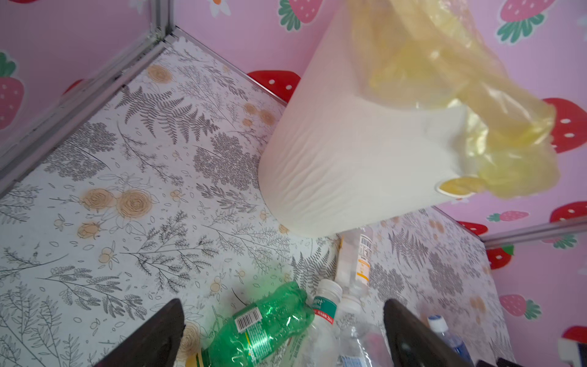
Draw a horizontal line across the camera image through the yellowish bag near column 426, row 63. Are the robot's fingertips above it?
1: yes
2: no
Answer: 2: no
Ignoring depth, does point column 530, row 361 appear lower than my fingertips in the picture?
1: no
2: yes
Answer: 2: yes
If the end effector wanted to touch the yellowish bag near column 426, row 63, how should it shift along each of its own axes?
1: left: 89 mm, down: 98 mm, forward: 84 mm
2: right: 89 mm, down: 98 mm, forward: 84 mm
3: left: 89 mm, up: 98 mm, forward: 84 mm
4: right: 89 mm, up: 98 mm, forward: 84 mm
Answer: 4: right: 89 mm, up: 98 mm, forward: 84 mm
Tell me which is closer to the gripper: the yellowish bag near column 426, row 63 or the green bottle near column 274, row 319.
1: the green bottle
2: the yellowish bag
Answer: 2: the yellowish bag
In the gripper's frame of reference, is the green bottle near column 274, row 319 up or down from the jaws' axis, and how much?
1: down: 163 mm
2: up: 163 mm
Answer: 1: down: 163 mm
